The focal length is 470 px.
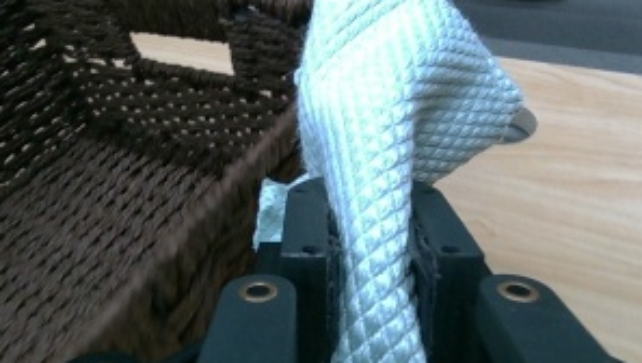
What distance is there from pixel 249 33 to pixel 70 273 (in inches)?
6.47

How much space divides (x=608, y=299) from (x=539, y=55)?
1.39m

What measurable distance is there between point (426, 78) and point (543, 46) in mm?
1582

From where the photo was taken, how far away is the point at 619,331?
204 mm

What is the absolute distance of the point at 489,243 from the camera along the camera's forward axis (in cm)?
24.8

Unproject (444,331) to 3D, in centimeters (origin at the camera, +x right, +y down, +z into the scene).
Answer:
(2.0, 2.4, 7.5)

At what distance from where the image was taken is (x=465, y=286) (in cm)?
7.4

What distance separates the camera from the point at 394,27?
0.10 m

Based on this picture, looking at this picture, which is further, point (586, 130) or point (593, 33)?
point (593, 33)

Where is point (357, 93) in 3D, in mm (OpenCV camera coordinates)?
(7, -17, 91)

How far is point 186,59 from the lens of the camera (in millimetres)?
445

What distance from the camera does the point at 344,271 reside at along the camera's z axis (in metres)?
0.08

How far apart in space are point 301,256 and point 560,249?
8.20 inches

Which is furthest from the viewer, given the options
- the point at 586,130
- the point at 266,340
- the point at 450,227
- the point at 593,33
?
the point at 593,33

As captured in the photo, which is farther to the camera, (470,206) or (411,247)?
(470,206)

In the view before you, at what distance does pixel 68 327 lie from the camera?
0.23 m

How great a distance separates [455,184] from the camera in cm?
28.2

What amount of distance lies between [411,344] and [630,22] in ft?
5.93

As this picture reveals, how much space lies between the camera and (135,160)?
0.32 m

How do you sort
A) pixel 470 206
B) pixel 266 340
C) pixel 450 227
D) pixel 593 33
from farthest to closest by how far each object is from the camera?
pixel 593 33 → pixel 470 206 → pixel 450 227 → pixel 266 340

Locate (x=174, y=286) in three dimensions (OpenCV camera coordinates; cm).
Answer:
(-4.3, 3.1, 13.7)

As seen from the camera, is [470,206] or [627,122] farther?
[627,122]
